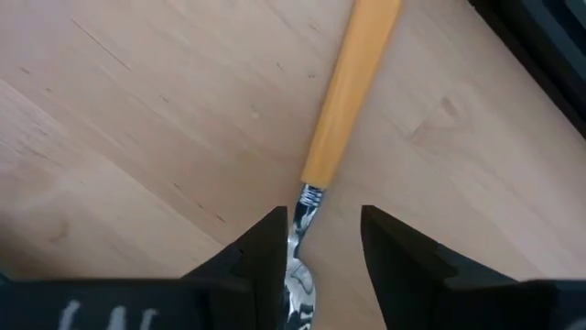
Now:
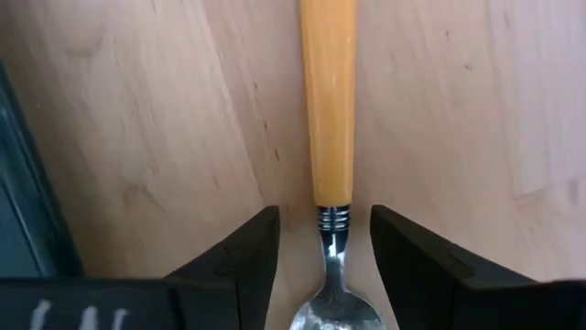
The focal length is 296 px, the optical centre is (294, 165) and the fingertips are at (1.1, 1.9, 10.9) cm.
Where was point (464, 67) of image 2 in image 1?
[308, 77]
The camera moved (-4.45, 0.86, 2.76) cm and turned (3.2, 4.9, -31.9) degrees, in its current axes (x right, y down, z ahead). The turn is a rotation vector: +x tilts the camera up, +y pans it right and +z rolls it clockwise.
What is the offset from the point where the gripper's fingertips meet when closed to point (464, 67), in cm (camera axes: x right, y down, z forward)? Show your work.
In image 1: (308, 77)
Lens distortion: small
Without the rotation = (308, 77) rotated by (-3.2, -4.9, 31.9) degrees = (323, 108)
Parallax in x = 323 - 464 = -141 px
Pixels from centre = 323 - 294 = 29 px
Depth = (focal length × move right - pixels from centre × move ahead) / parallax = (296 × (-4.45) - 29 × 2.76) / (-141) = (-1317.2 - 80.04) / (-141) = -1397.24 / (-141) = 9.9 cm
Right of the camera = (x - centre x) × depth / focal length = (464 - 294) × 9.9 / 296 = 5.7 cm
Down from the camera = (y - centre y) × depth / focal length = (67 - 165) × 9.9 / 296 = -3.3 cm
From the fingertips = (right, down, depth) - fingertips = (5.7, -3.3, 9.9) - (1.1, 1.9, 10.9) = (4.6, -5.2, -1.0) cm
Would the fingertips close on that exact spot? no
